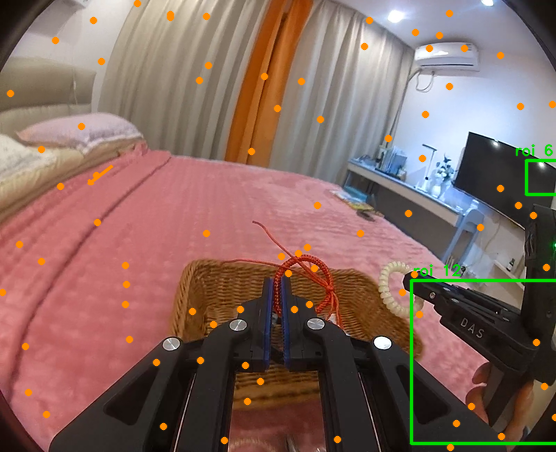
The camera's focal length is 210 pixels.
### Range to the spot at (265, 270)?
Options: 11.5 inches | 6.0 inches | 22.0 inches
11.5 inches

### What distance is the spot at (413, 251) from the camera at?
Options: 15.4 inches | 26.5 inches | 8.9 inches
26.5 inches

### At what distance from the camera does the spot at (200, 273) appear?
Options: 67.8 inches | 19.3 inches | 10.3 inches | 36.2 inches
10.3 inches

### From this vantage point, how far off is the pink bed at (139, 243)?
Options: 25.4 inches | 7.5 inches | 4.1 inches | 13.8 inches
13.8 inches

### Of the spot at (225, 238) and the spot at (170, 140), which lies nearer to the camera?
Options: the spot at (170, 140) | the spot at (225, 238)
the spot at (225, 238)

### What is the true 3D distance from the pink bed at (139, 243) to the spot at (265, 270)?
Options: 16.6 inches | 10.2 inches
10.2 inches

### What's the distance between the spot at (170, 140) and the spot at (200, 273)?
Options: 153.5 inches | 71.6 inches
71.6 inches

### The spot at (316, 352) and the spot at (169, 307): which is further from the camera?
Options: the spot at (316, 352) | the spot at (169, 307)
the spot at (169, 307)

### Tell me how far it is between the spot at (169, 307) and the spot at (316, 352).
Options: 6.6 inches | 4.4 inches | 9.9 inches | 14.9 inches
9.9 inches

